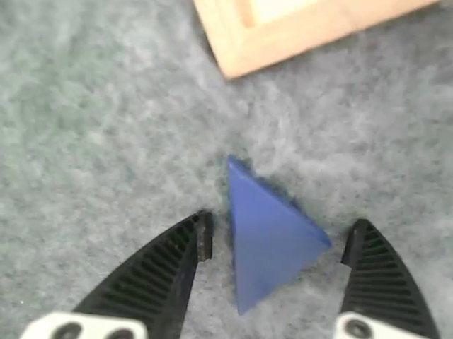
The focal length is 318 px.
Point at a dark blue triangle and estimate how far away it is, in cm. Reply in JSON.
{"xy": [272, 236], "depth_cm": 10.9}
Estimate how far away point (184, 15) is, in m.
0.09
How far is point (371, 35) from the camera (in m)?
0.09
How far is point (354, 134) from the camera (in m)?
0.10
